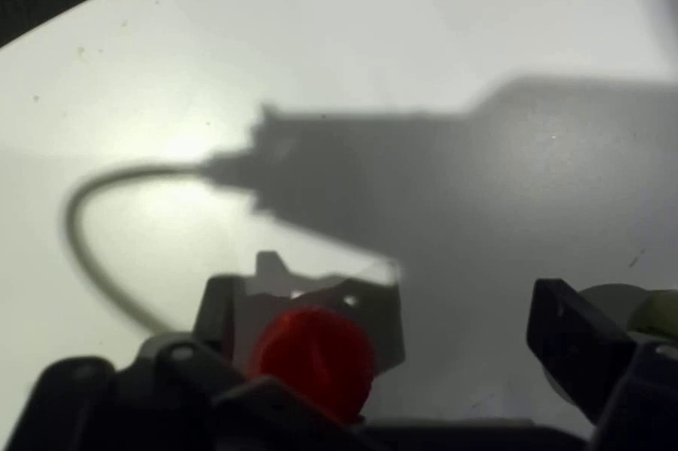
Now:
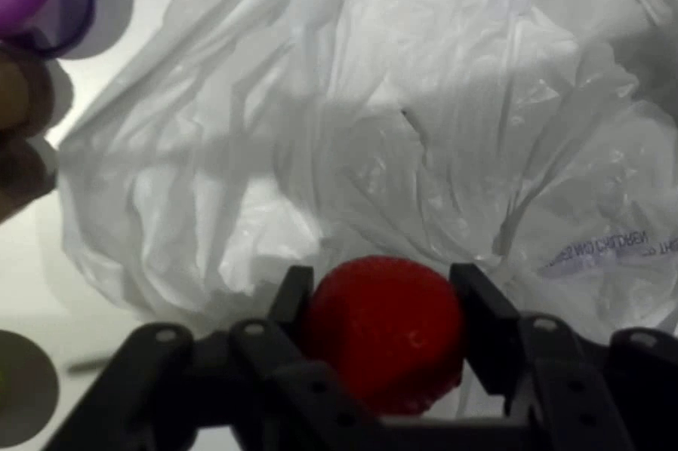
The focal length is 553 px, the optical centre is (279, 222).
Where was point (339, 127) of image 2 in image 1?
out of view
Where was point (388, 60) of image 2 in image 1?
out of view
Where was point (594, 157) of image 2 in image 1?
out of view
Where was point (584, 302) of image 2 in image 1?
out of view
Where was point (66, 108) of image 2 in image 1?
out of view
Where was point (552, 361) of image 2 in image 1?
on the gripper
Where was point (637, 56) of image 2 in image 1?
out of view
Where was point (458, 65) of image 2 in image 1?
out of view
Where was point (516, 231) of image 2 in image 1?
out of view
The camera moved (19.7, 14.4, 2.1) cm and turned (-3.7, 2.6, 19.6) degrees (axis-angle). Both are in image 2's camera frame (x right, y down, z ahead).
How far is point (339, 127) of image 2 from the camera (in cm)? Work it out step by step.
Match in image 1: out of view, so can't triangulate
Estimated depth ≈ 22.6 cm
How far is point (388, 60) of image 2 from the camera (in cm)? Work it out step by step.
Match in image 1: out of view, so can't triangulate
Estimated depth ≈ 22.9 cm
